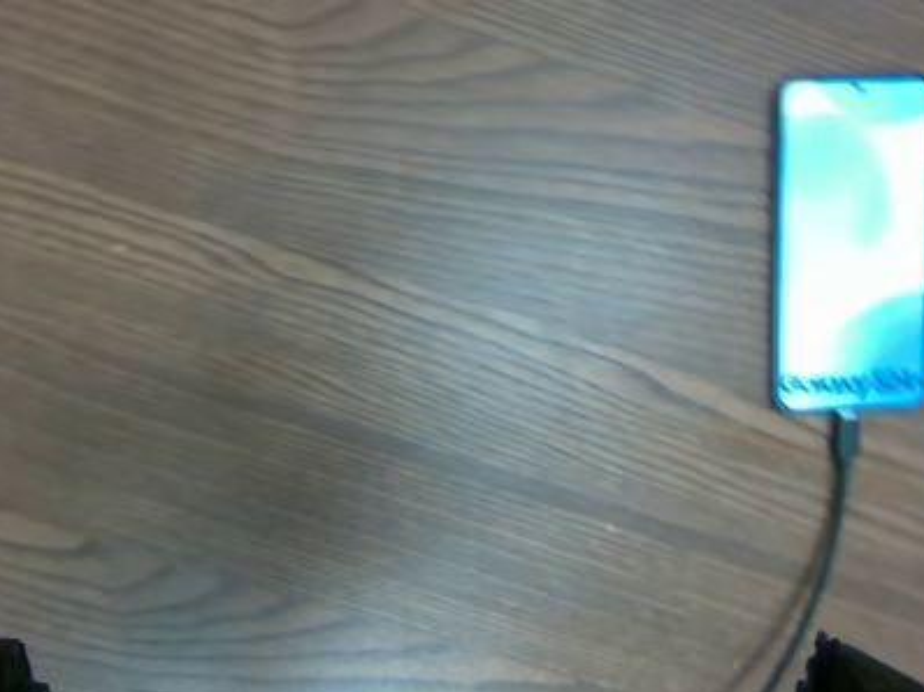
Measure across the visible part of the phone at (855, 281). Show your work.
Actual span ≈ 15.6 cm
Endpoints: (854, 408), (857, 78)
Apparent span = √((857 − 854)² + (408 − 78)²) = 330 px
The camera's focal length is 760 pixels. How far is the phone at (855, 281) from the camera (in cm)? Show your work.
Depth = focal length × actual span / apparent span = 760 × 15.6 / 330 = 35.9 cm
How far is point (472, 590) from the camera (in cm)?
37.6
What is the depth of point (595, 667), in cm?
38.2
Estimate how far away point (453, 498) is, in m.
0.37
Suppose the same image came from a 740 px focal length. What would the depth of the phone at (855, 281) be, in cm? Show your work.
Depth = focal length × actual span / apparent span = 740 × 15.6 / 330 = 35.0 cm
